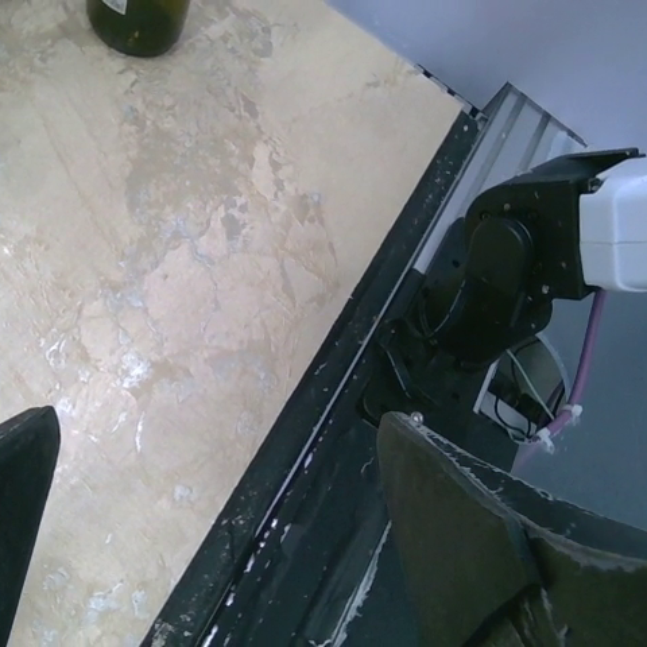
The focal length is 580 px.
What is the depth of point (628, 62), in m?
0.501
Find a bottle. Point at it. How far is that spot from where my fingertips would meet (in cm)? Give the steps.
Where the fingertips would meet: pixel (217, 422), depth ≈ 14.8 cm
Bottle: pixel (136, 26), depth ≈ 41.1 cm
Ahead = object depth - fingertip depth = 41.1 - 14.8 = 26.3 cm
Right of the fingertips ≈ -7.0 cm
Down from the fingertips ≈ -23.7 cm
Straight-line distance = √(ahead² + right² + down²) = √(26.3² + (-7.0)² + (-23.7)²) = 36.1 cm
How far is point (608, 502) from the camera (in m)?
0.400
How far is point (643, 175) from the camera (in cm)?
25.9
